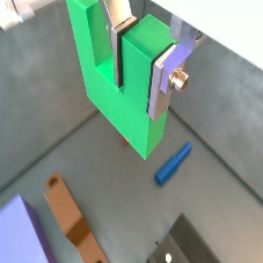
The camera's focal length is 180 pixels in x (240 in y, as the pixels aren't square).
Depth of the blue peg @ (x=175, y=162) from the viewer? around 15.0 in
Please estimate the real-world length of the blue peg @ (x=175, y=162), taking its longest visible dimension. around 4.1 in
